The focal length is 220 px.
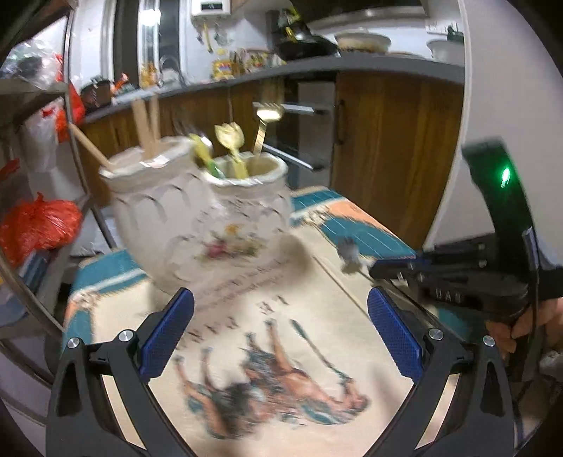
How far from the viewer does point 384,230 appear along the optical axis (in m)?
0.271

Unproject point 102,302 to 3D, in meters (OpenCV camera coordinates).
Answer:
(-0.197, 0.080, 0.172)

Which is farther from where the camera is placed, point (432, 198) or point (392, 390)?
point (432, 198)

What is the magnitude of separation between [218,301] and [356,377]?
13.8 centimetres

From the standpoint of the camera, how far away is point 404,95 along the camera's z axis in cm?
37.5

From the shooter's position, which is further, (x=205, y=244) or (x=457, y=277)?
(x=205, y=244)

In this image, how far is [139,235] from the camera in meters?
0.138

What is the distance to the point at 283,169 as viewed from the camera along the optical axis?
192mm

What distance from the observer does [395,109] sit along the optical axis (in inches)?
16.38

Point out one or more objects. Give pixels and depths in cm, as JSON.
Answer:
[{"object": "spoon bowl", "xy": [348, 253], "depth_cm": 21.7}]

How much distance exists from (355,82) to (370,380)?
65.8cm

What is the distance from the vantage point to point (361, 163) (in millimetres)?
588

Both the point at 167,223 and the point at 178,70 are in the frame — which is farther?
the point at 178,70

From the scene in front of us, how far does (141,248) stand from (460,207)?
0.451 m

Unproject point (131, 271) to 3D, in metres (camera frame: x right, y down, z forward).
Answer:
(-0.176, 0.049, 0.211)

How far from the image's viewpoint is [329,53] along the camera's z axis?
827 mm

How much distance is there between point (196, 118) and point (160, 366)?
1.579 meters

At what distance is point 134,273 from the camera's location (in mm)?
211
